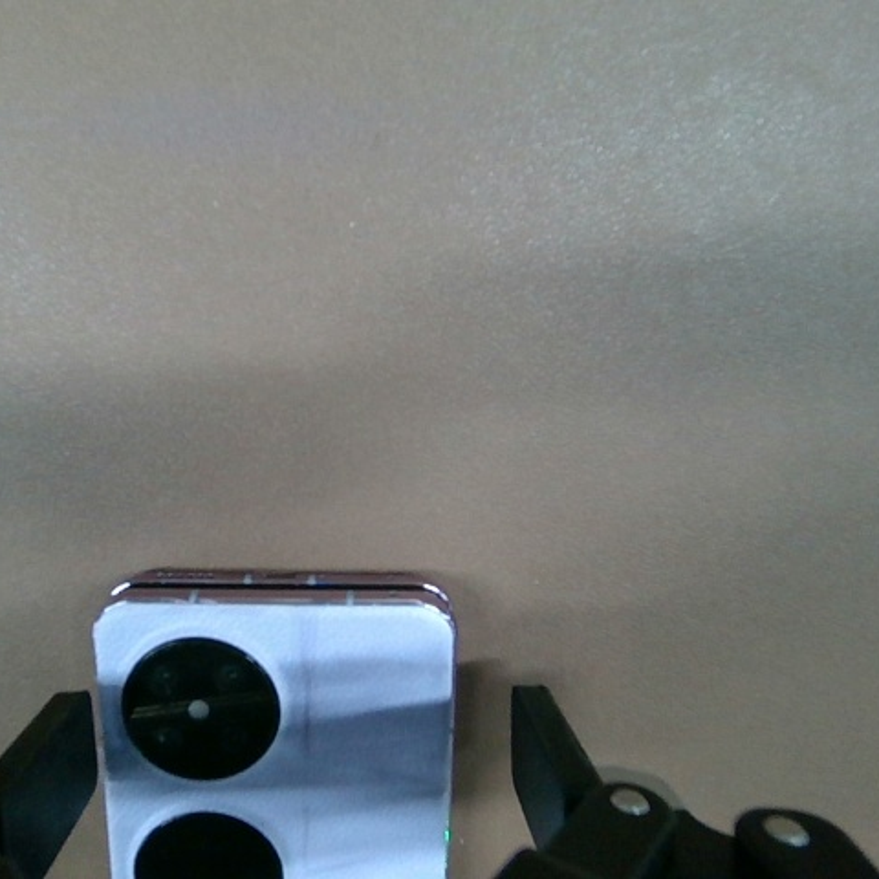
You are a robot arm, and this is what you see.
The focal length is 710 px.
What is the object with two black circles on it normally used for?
Making calls and sending messages
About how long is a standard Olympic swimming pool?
50 metres
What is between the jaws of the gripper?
A pale folding phone is between the gripper's jaws.
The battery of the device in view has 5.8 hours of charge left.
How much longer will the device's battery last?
5.8 hours
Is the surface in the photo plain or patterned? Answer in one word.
Plain
